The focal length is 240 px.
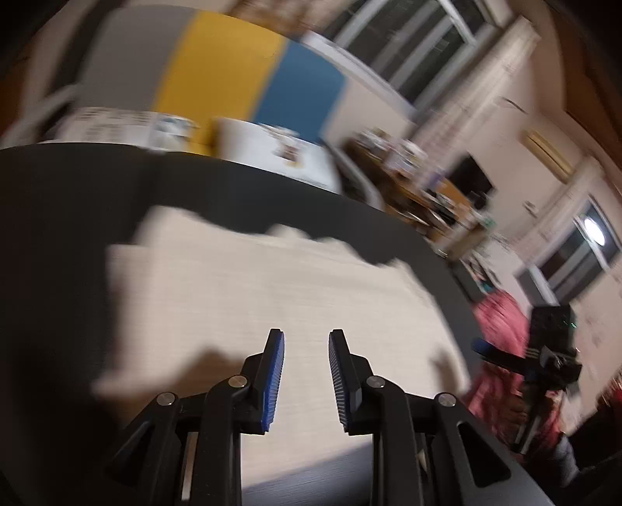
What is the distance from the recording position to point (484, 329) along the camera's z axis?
823 mm

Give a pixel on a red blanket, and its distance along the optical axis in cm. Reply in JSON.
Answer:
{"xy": [501, 323], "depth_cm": 87.2}

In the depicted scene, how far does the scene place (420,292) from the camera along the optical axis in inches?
19.40

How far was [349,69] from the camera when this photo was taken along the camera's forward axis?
1.006 meters

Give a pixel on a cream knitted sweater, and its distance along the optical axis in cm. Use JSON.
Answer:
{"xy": [271, 295], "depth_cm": 27.2}

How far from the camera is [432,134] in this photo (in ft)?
4.462

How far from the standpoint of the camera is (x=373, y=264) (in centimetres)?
44.9

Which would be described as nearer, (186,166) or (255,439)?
(255,439)

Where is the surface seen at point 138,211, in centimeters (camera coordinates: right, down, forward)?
(-21.9, -7.8, 25.1)

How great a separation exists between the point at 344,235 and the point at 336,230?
0.062ft

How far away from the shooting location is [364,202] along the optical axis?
85.8 centimetres

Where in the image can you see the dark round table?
(78, 202)

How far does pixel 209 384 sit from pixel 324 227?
346mm

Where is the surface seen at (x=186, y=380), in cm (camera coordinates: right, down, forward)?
(-9.9, 9.0, 16.7)

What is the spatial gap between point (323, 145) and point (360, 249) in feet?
2.629

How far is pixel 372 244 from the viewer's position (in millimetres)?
516

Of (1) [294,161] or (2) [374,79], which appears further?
(2) [374,79]

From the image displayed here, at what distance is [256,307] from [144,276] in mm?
126

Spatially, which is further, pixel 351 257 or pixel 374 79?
pixel 374 79

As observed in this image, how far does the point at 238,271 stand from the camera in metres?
0.270

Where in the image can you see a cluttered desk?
(420,194)
